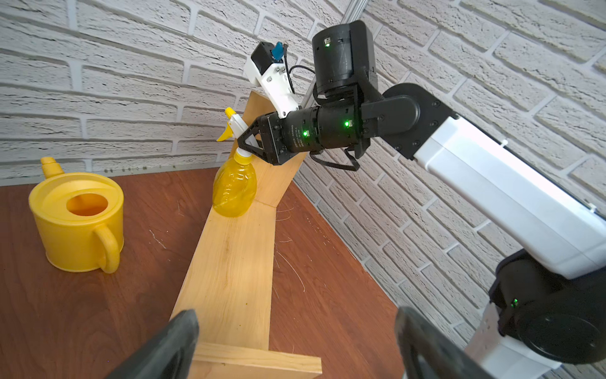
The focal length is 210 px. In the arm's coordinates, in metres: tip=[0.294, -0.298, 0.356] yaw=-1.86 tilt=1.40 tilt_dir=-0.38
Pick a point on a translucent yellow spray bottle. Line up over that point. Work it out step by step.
Translucent yellow spray bottle: pixel (234, 186)
Where the gripper would land: below the picture
Error right in the picture ≈ -0.046 m
Error up in the picture ≈ 0.297 m
Picture right, in the arm's axes = (cos(yaw), sin(yaw)) = (cos(-1.86), sin(-1.86)) = (-0.285, -0.958)
Picture up, in the arm's axes = (-sin(yaw), cos(yaw)) = (0.958, -0.285)
Move = error right × picture right + error up × picture up = -0.046 × (-0.285, -0.958) + 0.297 × (0.958, -0.285) = (0.298, -0.041) m
New position = tip + move = (0.294, -0.298) + (0.298, -0.041) = (0.592, -0.339) m
Distance to move = √(0.298² + (-0.041)²) = 0.301 m
Lined up already (within 0.02 m)? 0.301 ≥ 0.02, so no
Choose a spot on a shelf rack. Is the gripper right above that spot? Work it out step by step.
Shelf rack: pixel (229, 268)
Where the gripper would land: below the picture
Error right in the picture ≈ -0.005 m
Error up in the picture ≈ 0.184 m
Picture right, in the arm's axes = (cos(yaw), sin(yaw)) = (cos(-1.86), sin(-1.86)) = (-0.285, -0.958)
Picture up, in the arm's axes = (-sin(yaw), cos(yaw)) = (0.958, -0.285)
Move = error right × picture right + error up × picture up = -0.005 × (-0.285, -0.958) + 0.184 × (0.958, -0.285) = (0.178, -0.048) m
New position = tip + move = (0.294, -0.298) + (0.178, -0.048) = (0.472, -0.346) m
Distance to move = √(0.178² + (-0.048)²) = 0.184 m
Lined up (within 0.02 m)? 0.184 ≥ 0.02, so no
